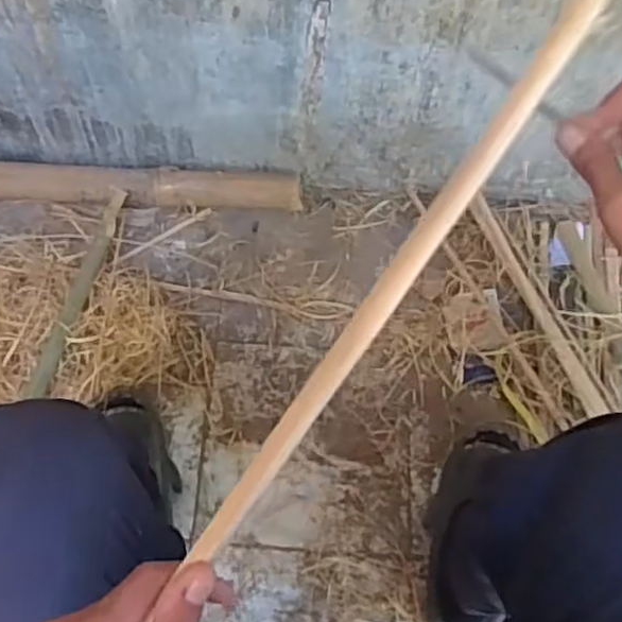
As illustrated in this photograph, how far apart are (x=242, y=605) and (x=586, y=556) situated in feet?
1.905

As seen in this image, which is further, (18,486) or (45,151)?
(45,151)

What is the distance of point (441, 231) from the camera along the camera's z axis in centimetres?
31.6

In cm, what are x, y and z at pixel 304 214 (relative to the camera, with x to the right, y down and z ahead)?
(-1.3, -17.1, 123.1)

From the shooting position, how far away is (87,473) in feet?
1.560

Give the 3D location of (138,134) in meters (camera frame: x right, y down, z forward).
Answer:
(-0.290, -0.297, 1.151)

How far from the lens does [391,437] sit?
1.050 m

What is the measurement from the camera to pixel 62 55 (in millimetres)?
993

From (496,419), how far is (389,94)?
1.690 ft

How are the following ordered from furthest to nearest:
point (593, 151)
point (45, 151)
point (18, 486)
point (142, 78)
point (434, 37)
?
1. point (45, 151)
2. point (142, 78)
3. point (434, 37)
4. point (18, 486)
5. point (593, 151)

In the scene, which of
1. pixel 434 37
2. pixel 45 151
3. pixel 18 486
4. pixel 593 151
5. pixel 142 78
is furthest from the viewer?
pixel 45 151

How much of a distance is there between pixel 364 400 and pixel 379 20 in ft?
1.792

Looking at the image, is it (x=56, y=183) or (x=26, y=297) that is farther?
(x=56, y=183)

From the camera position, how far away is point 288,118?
3.566 ft

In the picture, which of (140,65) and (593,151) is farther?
(140,65)

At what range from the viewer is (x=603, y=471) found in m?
0.509

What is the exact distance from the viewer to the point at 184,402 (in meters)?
1.068

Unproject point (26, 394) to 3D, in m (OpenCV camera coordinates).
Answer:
(-0.422, 0.123, 1.017)

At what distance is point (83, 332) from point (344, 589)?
0.526 metres

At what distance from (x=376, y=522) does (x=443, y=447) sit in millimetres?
151

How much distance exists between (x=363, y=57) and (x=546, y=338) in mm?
506

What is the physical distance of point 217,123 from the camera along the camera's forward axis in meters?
1.105

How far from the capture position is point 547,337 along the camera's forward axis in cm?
109.7
